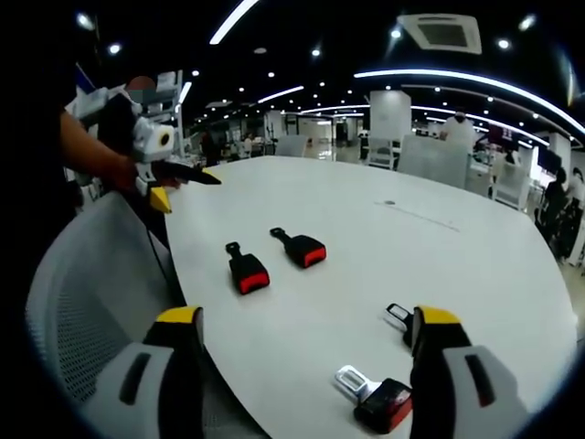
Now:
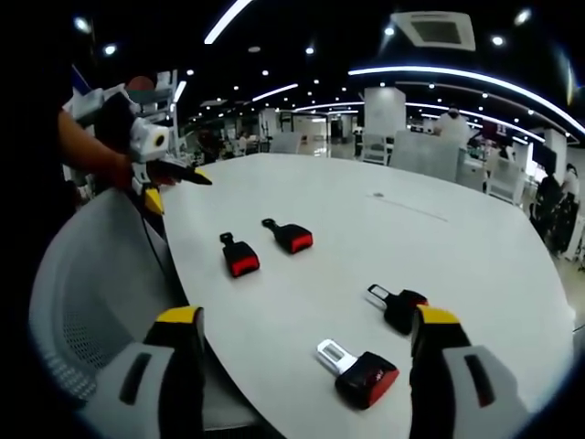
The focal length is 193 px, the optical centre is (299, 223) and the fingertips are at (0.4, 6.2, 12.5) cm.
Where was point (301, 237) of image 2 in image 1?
[313, 250]
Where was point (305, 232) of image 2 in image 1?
[318, 245]
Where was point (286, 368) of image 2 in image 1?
[302, 395]
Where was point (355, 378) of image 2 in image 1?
[375, 406]
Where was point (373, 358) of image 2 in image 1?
[394, 385]
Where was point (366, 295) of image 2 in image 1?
[384, 316]
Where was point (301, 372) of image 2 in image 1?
[317, 399]
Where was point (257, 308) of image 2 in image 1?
[268, 329]
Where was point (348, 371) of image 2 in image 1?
[369, 399]
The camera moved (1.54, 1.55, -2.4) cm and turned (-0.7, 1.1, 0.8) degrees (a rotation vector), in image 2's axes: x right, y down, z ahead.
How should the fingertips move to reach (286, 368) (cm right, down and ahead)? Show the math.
Same point in image 1: (302, 395)
Lens distortion: too large to triangulate
Depth by eye ≈ 15.8 cm
Right of the camera ≈ -1.4 cm
Down from the camera ≈ 14.9 cm
From the fingertips = (right, down, depth) - fingertips = (-1.4, 14.9, 15.8) - (0.4, 6.2, 12.5) = (-1.8, 8.7, 3.3) cm
Is that point where the fingertips would close? no
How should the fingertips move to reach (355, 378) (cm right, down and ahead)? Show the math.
Same point in image 1: (375, 406)
Lens distortion: too large to triangulate
Depth by eye ≈ 12.3 cm
Right of the camera ≈ 4.9 cm
Down from the camera ≈ 13.6 cm
From the fingertips = (right, down, depth) - fingertips = (4.9, 13.6, 12.3) - (0.4, 6.2, 12.5) = (4.5, 7.4, -0.2) cm
Is that point where the fingertips would close? no
